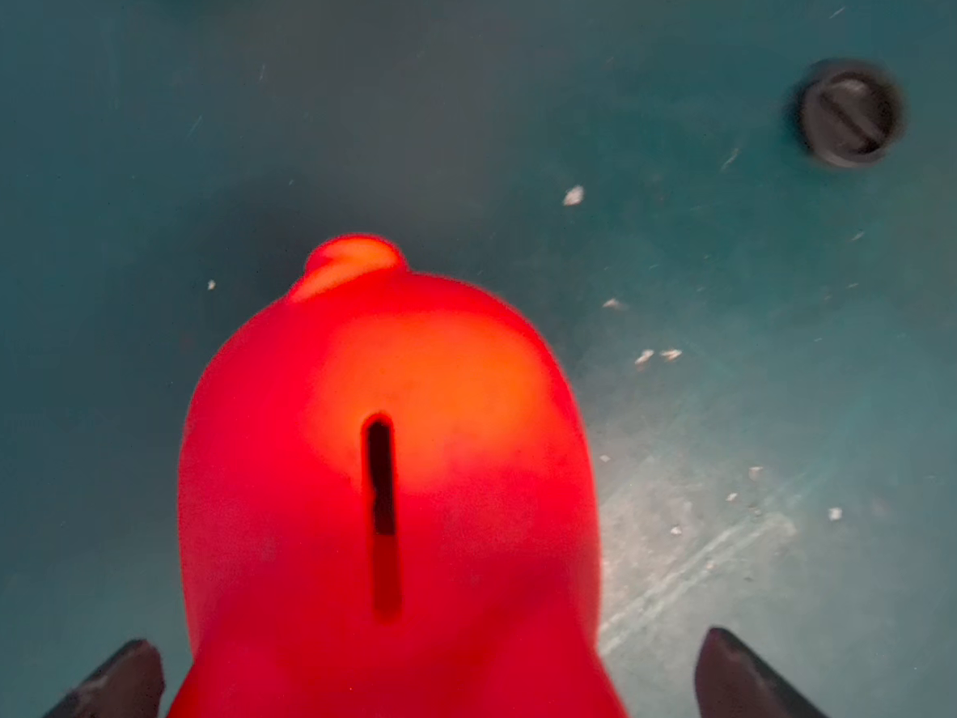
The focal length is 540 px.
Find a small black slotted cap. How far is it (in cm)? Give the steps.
Location: (849, 103)
Edge pixels: (851, 60), (851, 167)
Apparent size = 167 - 60 = 107 px
Physical size ≈ 3.6 cm
Distance from the camera = focal length · physical size / apparent size = 540 · 3.6 / 107 = 18.2 cm
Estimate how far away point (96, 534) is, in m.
0.190
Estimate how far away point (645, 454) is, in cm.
19.1
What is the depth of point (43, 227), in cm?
19.3
